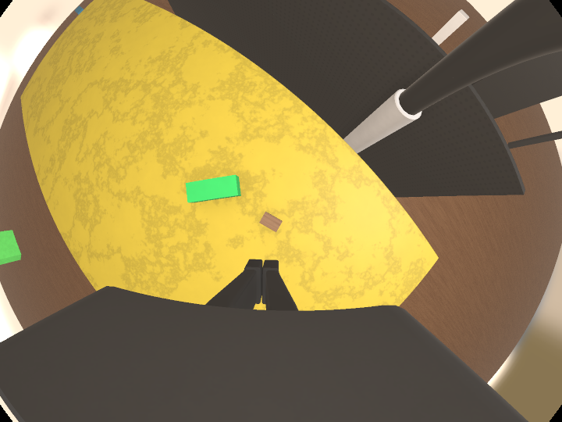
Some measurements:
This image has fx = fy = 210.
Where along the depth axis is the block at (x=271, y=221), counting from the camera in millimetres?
About 437 mm

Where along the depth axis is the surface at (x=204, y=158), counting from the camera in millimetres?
About 443 mm

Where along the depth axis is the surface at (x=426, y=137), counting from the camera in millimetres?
About 524 mm

